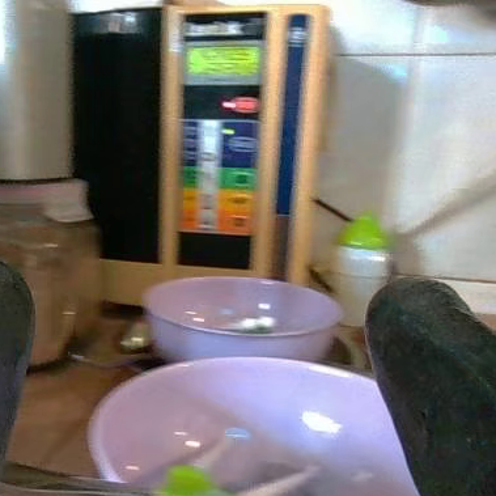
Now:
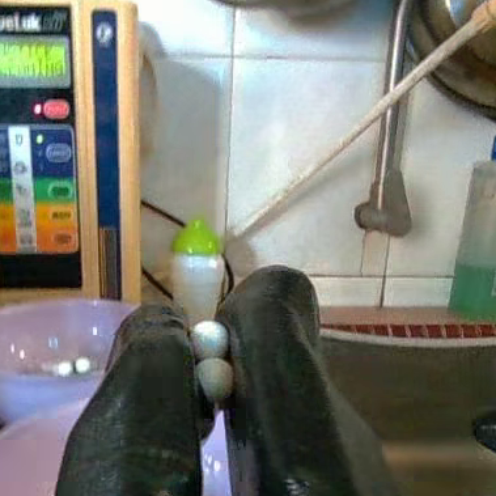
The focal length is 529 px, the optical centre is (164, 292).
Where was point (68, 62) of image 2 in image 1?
[260, 62]
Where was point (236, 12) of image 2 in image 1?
[424, 10]
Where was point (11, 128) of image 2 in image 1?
[202, 122]
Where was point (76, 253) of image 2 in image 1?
[250, 236]
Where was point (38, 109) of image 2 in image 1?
[228, 105]
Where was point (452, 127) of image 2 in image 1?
out of view
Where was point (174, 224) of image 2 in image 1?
[339, 219]
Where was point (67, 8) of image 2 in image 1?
[264, 14]
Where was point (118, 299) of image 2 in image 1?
[286, 281]
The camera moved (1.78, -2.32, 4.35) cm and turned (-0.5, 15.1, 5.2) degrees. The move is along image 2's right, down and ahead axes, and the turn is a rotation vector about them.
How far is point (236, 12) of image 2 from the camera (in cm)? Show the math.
Match in image 1: (424, 10)
Lens distortion: small
Without the rotation = (424, 10) rotated by (0.5, -15.1, -5.2) degrees = (245, 12)
Shift in x = 245 - 236 = 9 px, too small to triangulate
Depth ≈ 53.4 cm
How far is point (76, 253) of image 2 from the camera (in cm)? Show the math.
Match in image 1: (250, 236)
Lens distortion: small
Without the rotation = (250, 236) rotated by (0.5, -15.1, -5.2) degrees = (104, 230)
Shift in x = 104 - 76 = 28 px
Pixels from centre = 104 - 164 = -60 px
Depth = (focal length × move right - pixels from centre × move ahead) / shift = (529 × 1.78 - (-60) × 4.35) / 28 = (941.62 - (-261)) / 28 = 1202.62 / 28 = 43.0 cm
